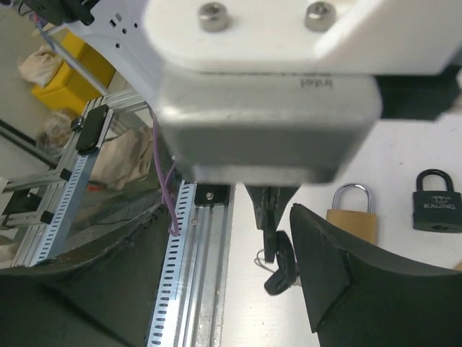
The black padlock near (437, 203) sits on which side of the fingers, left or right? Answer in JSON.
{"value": "right"}
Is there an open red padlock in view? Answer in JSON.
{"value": false}
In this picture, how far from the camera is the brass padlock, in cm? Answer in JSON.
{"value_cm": 39.8}
